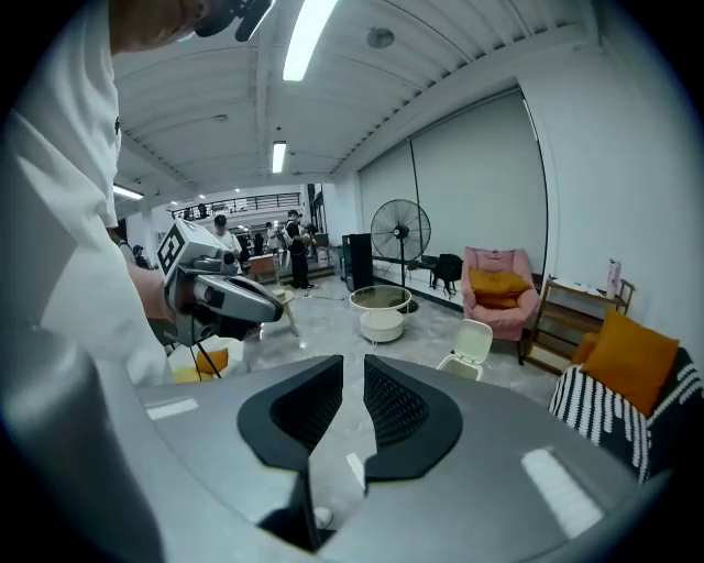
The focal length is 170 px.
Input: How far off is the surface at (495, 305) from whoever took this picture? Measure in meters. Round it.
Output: 1.1
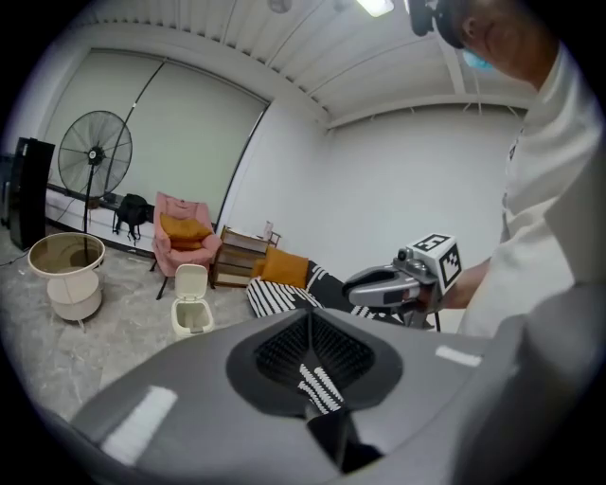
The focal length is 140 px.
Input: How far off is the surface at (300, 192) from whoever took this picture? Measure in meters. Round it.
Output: 2.1
